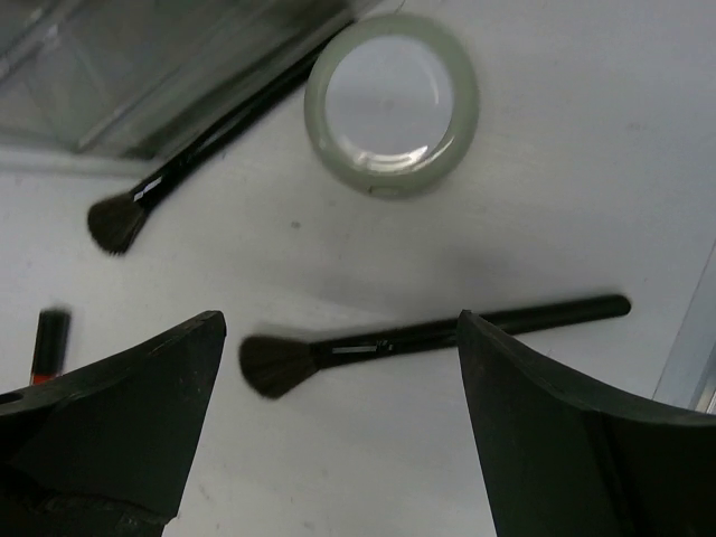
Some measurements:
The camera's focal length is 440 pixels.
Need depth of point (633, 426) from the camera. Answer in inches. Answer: about 2.3 in
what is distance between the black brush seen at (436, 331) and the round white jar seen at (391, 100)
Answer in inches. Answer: about 4.3 in
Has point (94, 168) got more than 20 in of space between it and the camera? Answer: no
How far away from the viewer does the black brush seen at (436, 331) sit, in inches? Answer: about 8.5 in
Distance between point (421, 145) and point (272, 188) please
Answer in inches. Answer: about 3.2 in
